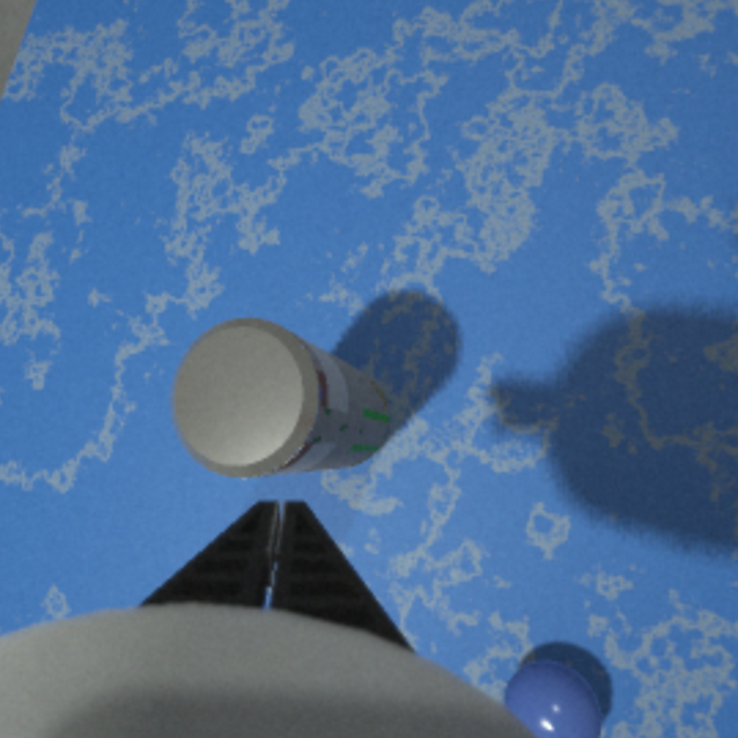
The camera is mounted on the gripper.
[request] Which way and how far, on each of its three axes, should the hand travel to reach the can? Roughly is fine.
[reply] left 6 mm, then up 14 mm, then forward 49 mm
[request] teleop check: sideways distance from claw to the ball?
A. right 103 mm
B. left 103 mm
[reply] A. right 103 mm
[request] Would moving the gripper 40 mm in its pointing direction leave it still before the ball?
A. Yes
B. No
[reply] A. Yes
